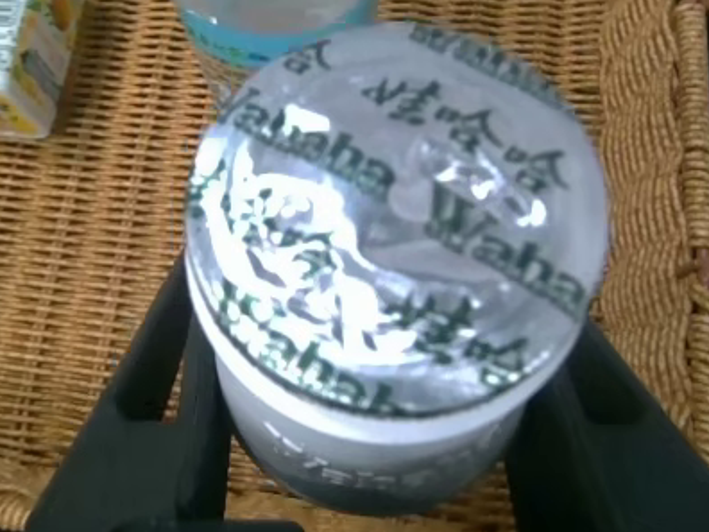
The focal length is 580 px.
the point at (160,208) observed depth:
0.258 metres
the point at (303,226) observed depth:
0.074 metres
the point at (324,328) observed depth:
0.071 metres
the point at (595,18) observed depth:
0.288 metres
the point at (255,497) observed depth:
0.223 metres
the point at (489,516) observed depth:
0.227 metres
